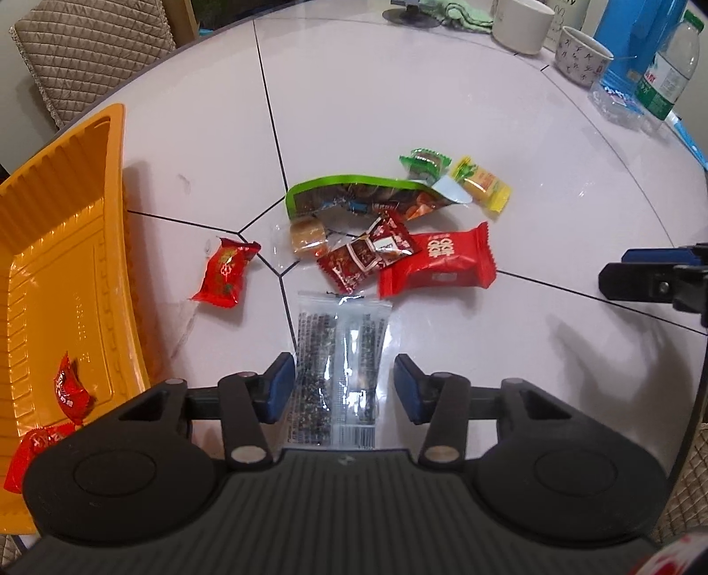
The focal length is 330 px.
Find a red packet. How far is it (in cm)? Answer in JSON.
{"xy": [387, 242], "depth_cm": 17.8}
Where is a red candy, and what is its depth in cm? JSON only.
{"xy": [222, 284], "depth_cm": 17.4}
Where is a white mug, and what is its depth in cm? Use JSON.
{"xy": [522, 22], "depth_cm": 29.6}
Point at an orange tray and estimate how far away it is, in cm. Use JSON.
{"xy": [65, 286], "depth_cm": 19.0}
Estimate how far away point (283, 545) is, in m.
0.037
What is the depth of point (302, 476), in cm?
5.5
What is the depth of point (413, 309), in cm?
19.0
